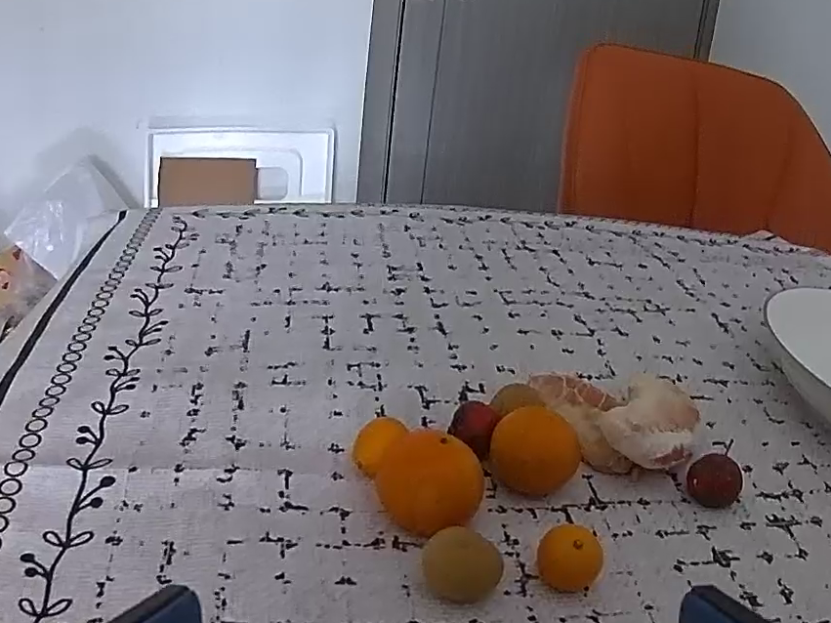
The real width of the yellow-green fruit near (x=464, y=567) is roughly 3 centimeters.
The yellow-green fruit near (x=464, y=567) has a depth from the camera of 25 centimeters.
The vector from the yellow-green fruit near (x=464, y=567) to the small orange fruit near (x=567, y=554) has a length of 4 centimeters.
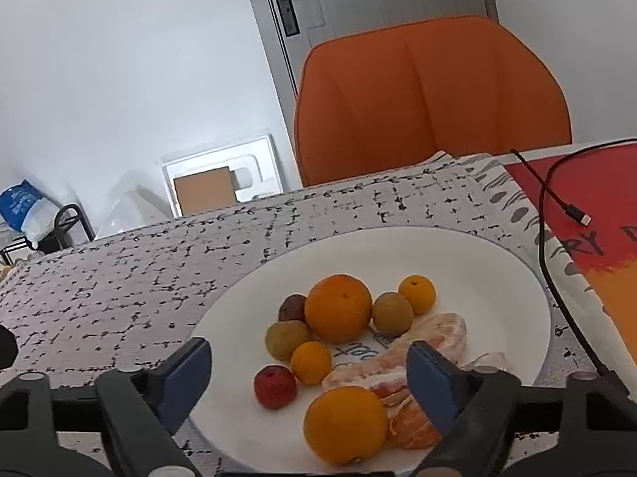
The real width of the large round orange near (x=339, y=302) is roughly 4 centimeters.
The big white round plate near (x=481, y=283) has a depth from the camera of 26 centimeters.
The vector from the large round orange near (x=339, y=302) to the big white round plate near (x=481, y=283) has a length of 9 centimeters.
